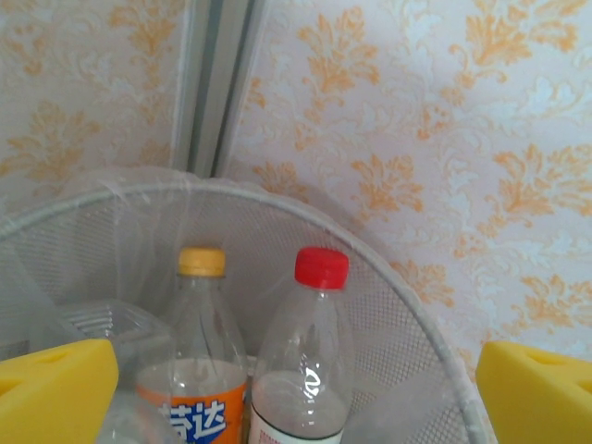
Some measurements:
<question>Using depth, how far is the bin near column 412, row 370 from the spot at pixel column 128, row 299 in cm? Just the number.</question>
<answer>18.5</answer>
<question>From the camera, how far is the red cap near column 322, row 267 in cm? Just the number.</question>
<answer>21.4</answer>
<question>please estimate depth for the bin near column 412, row 370
In cm, please. Just the number.</question>
<answer>20.6</answer>
<question>Let me check the distance from the metal frame post near column 217, row 88 to the red cap near column 322, row 267. In cm, please. Just the number.</question>
<answer>14.9</answer>
<question>Between the spot at pixel column 240, row 387 and the metal frame post near column 217, row 88, which is at greater depth?</question>
<answer>metal frame post near column 217, row 88</answer>
